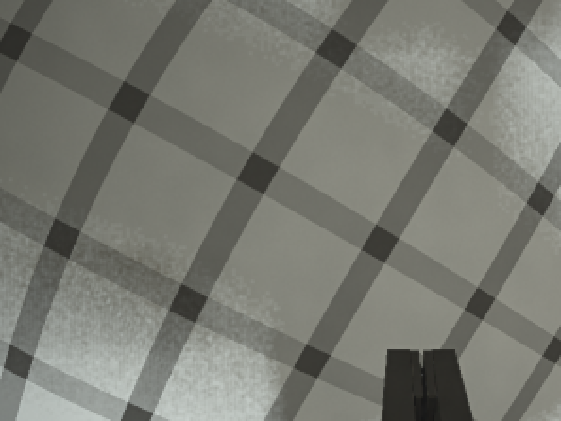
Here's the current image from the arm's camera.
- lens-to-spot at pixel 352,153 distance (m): 0.14
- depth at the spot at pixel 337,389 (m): 0.14
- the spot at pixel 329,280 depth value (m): 0.14
